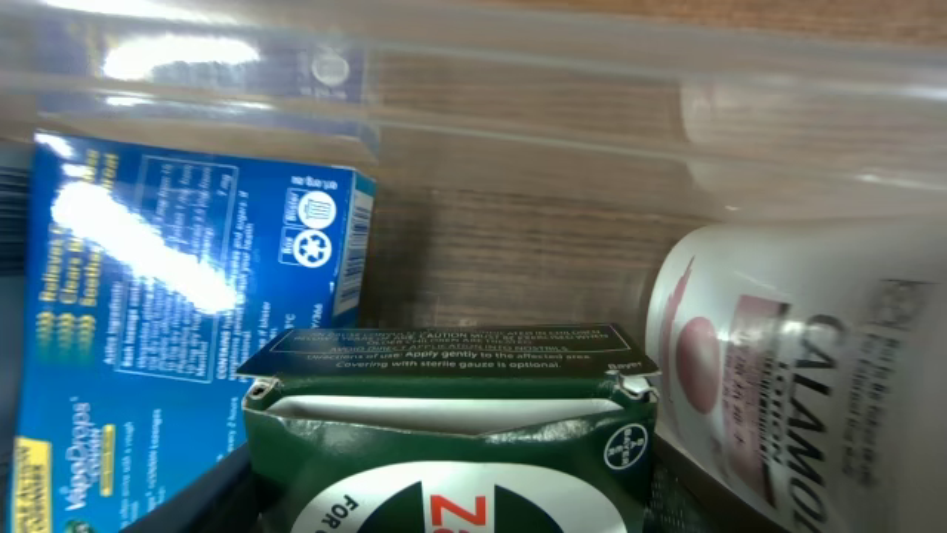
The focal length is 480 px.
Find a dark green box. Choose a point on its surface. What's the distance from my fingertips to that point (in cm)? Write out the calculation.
Where the fingertips would meet: at (467, 441), depth: about 9.5 cm
Dark green box: at (455, 430), depth: about 6.6 cm
Forward = object depth - fingertip depth = 6.6 - 9.5 = -2.9 cm
Right of the fingertips: about -0.2 cm
Down from the fingertips: about -1.2 cm
Total distance = sqrt(forward^2 + right^2 + down^2) = sqrt((-2.9)^2 + (-0.2)^2 + (-1.2)^2) = 3.1 cm
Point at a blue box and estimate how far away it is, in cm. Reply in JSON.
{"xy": [199, 246], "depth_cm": 11.7}
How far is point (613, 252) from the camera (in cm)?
14.6
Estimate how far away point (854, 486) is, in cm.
6.1
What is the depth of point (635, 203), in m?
0.145
